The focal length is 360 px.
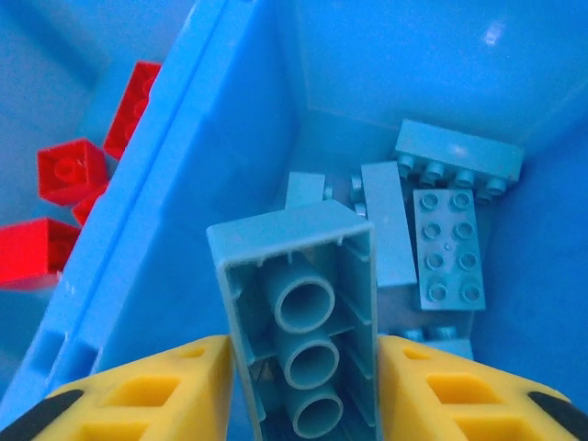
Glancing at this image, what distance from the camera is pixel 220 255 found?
69mm

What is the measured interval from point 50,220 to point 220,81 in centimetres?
14.6

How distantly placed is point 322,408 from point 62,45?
25.5 cm

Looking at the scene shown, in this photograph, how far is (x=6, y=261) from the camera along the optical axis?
7.64 inches

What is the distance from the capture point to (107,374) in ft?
0.23

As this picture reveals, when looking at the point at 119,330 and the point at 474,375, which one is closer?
the point at 474,375

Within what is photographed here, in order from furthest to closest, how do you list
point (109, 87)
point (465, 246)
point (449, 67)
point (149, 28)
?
1. point (109, 87)
2. point (149, 28)
3. point (465, 246)
4. point (449, 67)

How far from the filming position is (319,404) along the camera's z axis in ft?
0.31

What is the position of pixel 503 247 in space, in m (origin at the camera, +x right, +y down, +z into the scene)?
(0.103, 0.013, 0.180)

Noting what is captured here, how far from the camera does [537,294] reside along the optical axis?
0.14m

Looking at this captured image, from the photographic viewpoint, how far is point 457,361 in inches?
2.91

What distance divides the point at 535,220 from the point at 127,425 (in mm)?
170

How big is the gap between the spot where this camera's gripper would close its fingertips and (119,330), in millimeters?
55

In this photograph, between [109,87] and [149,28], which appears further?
[109,87]

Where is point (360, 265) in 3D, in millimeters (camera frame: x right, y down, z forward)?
(13, 10, 78)

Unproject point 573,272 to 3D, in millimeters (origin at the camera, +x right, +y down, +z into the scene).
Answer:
(94, 18, 122)

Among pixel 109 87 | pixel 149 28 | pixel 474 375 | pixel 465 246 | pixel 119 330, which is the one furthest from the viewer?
pixel 109 87

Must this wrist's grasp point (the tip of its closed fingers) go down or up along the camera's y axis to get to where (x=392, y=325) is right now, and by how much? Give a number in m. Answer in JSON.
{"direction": "down", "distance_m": 0.022}

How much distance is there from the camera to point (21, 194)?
223mm

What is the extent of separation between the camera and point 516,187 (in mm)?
186

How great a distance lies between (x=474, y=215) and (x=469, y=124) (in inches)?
1.91

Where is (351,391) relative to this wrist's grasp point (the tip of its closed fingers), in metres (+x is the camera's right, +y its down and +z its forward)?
(0.013, 0.011, 0.004)

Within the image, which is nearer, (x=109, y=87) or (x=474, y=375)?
(x=474, y=375)

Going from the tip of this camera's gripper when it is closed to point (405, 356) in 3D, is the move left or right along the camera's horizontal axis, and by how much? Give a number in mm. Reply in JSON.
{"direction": "right", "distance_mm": 22}

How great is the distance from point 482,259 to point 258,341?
0.522 ft

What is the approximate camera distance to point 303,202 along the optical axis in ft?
0.61

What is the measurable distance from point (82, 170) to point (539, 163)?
0.25 metres
